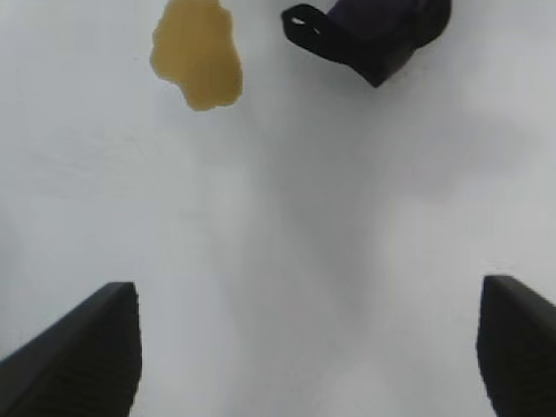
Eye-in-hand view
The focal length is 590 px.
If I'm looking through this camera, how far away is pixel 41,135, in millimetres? 419
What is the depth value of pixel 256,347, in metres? 0.352
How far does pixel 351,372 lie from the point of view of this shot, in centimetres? 32.5
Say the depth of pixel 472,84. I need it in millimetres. 277
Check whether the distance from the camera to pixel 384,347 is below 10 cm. No
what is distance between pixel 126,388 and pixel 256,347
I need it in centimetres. 24.1
